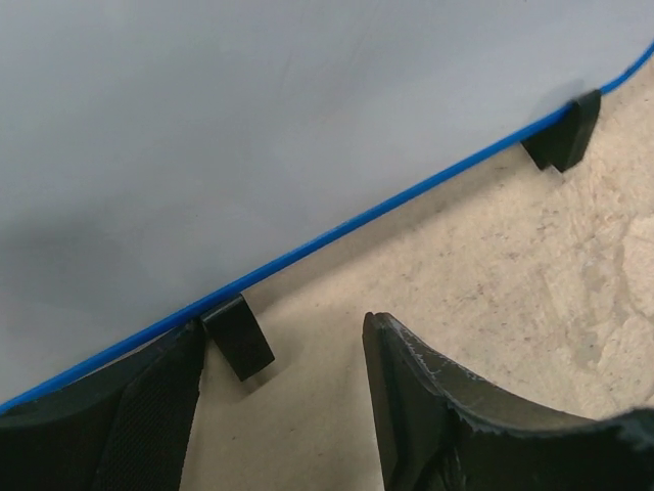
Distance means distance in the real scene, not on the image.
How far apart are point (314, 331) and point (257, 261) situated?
0.034 meters

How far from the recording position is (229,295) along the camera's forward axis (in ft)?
0.472

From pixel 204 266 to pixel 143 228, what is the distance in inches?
0.86

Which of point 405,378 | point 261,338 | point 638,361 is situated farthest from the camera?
point 638,361

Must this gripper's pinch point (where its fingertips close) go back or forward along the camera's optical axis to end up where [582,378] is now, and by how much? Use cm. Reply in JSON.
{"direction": "forward", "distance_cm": 2.7}

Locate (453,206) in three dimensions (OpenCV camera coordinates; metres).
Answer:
(0.051, -0.016, 0.179)

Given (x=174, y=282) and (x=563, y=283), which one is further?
(x=563, y=283)

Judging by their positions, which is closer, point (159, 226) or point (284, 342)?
point (159, 226)

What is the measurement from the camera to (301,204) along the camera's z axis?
0.480 ft

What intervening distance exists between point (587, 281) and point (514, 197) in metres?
0.046

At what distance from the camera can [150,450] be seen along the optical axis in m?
0.081

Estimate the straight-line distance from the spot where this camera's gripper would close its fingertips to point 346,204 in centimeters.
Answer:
4.5

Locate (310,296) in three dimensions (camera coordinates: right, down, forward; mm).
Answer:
(-6, 19, 160)

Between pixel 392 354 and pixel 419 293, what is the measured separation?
67mm

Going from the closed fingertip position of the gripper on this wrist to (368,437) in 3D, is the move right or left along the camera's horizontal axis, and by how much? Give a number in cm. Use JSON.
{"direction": "right", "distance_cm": 2.6}

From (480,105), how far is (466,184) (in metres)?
0.033

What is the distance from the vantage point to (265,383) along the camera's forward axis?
0.496 ft

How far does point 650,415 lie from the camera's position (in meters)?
0.033

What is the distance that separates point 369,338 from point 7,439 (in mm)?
111

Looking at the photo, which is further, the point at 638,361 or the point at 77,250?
the point at 638,361

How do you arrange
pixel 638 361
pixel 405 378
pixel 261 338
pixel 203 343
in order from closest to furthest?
1. pixel 405 378
2. pixel 203 343
3. pixel 261 338
4. pixel 638 361

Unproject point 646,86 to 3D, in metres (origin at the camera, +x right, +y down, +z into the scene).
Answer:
(0.153, -0.076, 0.213)

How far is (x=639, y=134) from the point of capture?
0.206m

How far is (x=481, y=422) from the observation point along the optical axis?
5.9cm

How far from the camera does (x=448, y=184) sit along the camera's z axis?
181 millimetres

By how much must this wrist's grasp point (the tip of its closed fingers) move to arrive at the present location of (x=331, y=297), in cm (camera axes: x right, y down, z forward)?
(1.4, -0.7, 1.4)

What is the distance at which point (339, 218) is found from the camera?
0.509 ft
